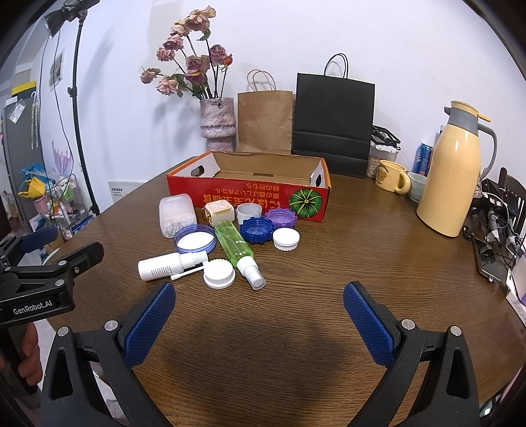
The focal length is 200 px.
If a robot that mixes up left and right were told to grab the one on the right in this view, which of the yellow mug or the white nozzle bottle seen at (x=169, y=266) would it grab? -> the white nozzle bottle
If the camera rolled a full turn around its lens axis, which side of the image would the yellow mug be on, left or right? -> right
Cutting away the image from the top down, is the white nozzle bottle seen at (x=169, y=266) gone before the yellow mug? -> no
To put the white nozzle bottle seen at (x=169, y=266) dead centre, is aiming the camera a bit more to the right the correct fix? -> no
If a fog effect that thickens with distance were added to this image, which of the yellow mug or the dark blue ridged cap seen at (x=256, y=230) would stay more clearly visible? -> the dark blue ridged cap
